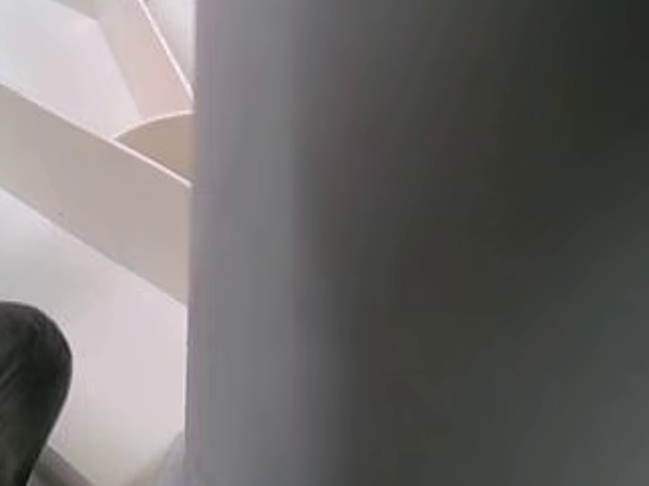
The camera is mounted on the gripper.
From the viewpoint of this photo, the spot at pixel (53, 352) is 79 mm away.
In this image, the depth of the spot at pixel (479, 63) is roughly 70 mm.
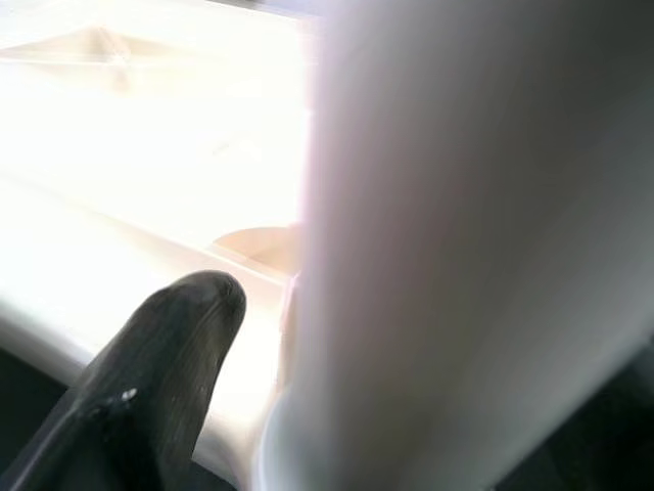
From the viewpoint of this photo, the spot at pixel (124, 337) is 77 mm away.
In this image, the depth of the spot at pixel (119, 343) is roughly 77 mm.
